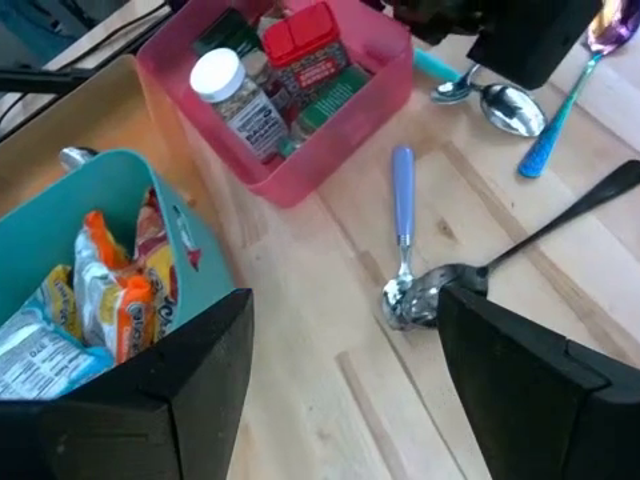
Q1. If the blue-handled spoon at pixel (614,27) drifted to the right in the image and the silver spoon at pixel (398,286) didn't move, would the two get closer horizontally?
A1. no

Q2. If I tell a helper to swap the black-handled slotted spoon at pixel (631,174) with the silver spoon at pixel (398,286), in which direction would they carry the black-handled slotted spoon at pixel (631,174) across the image, right or left?
A2. left

Q3. Scanning the image from right to left, is the white-lidded jar passed before the blue-handled spoon at pixel (614,27)?
A3. no

Q4. Seen from the wrist camera, if a straight sideways move brings the gripper against the black-handled slotted spoon at pixel (631,174), which side of the black-handled slotted spoon at pixel (631,174), left or right, gets touched?
A4. left

Q5. Trimming the picture strip by strip from its bottom, does the silver spoon at pixel (398,286) survive longer than the white-lidded jar?
A5. no

